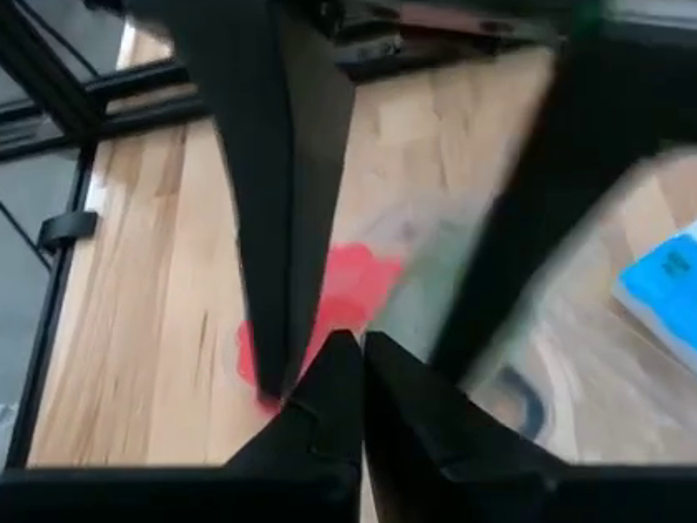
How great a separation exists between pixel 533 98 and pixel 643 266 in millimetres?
170

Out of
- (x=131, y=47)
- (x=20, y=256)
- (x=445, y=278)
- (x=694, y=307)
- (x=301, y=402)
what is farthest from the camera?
(x=20, y=256)

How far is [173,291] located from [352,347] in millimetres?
343

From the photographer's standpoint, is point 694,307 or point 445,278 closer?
point 694,307

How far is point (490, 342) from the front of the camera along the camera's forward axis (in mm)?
100

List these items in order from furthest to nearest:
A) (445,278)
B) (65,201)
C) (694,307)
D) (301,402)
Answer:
(65,201) → (445,278) → (694,307) → (301,402)

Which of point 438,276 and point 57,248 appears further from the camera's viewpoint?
point 57,248

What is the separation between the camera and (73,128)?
19.32 inches

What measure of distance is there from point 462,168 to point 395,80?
0.361ft

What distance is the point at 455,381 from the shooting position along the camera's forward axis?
104 mm

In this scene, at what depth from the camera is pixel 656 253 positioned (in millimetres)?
315

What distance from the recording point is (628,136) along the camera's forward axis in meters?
0.082

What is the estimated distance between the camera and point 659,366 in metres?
0.314

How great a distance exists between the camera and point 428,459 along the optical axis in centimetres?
6.4

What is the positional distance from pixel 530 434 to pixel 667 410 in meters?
0.072

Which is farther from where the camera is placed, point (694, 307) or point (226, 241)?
point (226, 241)

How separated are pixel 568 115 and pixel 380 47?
401 mm

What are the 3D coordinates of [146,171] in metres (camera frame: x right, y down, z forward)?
(-0.185, -0.082, 0.481)

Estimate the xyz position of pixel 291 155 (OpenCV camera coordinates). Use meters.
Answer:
(-0.011, -0.019, 0.098)

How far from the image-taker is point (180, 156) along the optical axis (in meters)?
0.480

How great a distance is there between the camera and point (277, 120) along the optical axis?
9.5 cm

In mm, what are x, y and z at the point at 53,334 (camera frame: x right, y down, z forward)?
(-239, 59, 416)

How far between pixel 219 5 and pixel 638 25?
0.199 feet
